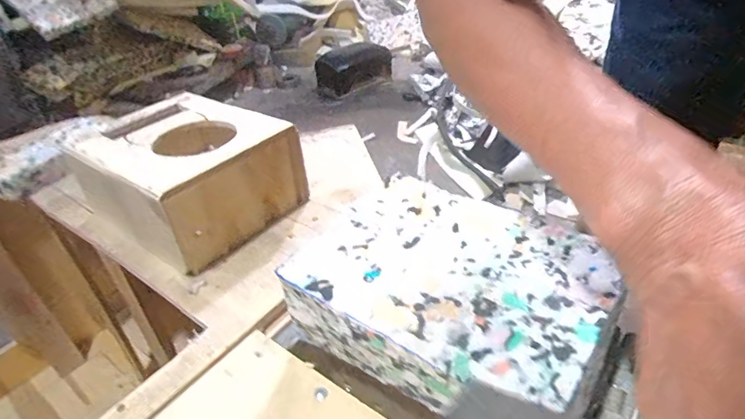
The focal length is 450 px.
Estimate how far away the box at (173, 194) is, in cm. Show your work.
Opposite edges: (113, 223), (278, 118)
Real size ≈ 22.0 cm
Apparent size = √((278 − 113)² + (223 − 118)²) = 196 px
Distance from the camera = focal length × real size / apparent size = 450 × 22.0 / 196 = 50.5 cm
